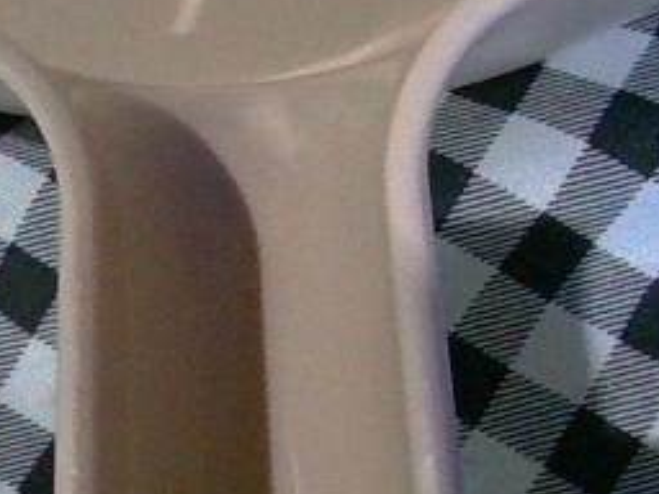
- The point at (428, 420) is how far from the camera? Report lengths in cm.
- approx. 8.5 cm
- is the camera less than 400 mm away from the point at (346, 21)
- yes
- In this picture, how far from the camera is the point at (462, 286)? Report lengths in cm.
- approx. 14.7 cm
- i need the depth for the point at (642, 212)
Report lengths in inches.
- approx. 5.9 in
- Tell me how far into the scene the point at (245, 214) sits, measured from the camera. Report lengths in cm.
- approx. 11.7 cm
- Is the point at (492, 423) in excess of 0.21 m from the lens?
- no
